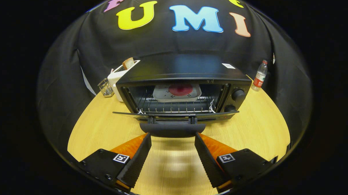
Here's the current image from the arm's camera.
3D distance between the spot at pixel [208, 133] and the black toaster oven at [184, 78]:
20 centimeters
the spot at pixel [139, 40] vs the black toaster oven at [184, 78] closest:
The black toaster oven at [184, 78]
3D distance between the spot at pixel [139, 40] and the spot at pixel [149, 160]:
75 centimeters
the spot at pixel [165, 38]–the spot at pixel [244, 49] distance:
63 centimeters
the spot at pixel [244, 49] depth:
51 centimeters
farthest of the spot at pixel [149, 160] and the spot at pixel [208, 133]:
The spot at pixel [208, 133]
